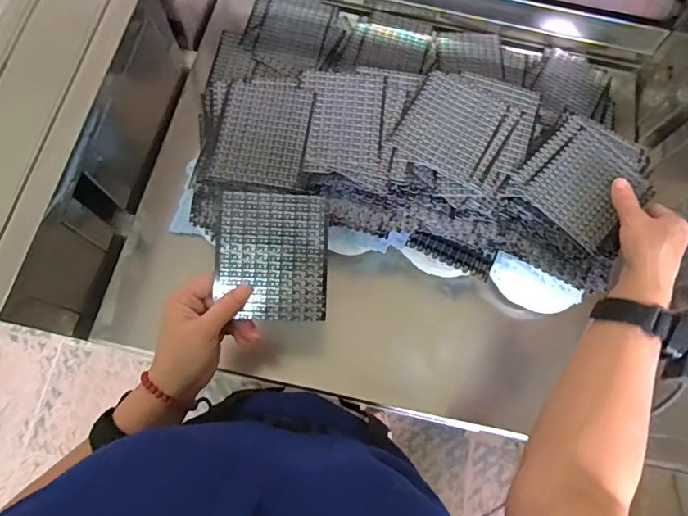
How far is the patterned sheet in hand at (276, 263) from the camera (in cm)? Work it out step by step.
Edge pixels: (270, 192), (270, 320)
Real size ≈ 12.1 cm
Apparent size = 320 - 192 = 128 px
Focal length ≈ 470 px
Depth = focal length · real size / apparent size = 470 · 12.1 / 128 = 44.4 cm
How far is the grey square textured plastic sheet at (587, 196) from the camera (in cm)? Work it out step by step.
Edge pixels: (626, 142), (556, 224)
Real size ≈ 12.0 cm
Apparent size = √((626 - 556)² + (224 - 142)²) = 108 px
Depth = focal length · real size / apparent size = 470 · 12.0 / 108 = 52.2 cm
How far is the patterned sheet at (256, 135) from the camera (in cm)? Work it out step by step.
Edge pixels: (265, 82), (247, 186)
Real size ≈ 12.2 cm
Apparent size = √((265 - 247)² + (186 - 82)²) = 106 px
Depth = focal length · real size / apparent size = 470 · 12.2 / 106 = 54.1 cm
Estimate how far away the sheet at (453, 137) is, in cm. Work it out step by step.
Edge pixels: (404, 115), (488, 162)
Real size ≈ 11.0 cm
Apparent size = √((488 - 404)² + (162 - 115)²) = 96 px
Depth = focal length · real size / apparent size = 470 · 11.0 / 96 = 53.9 cm
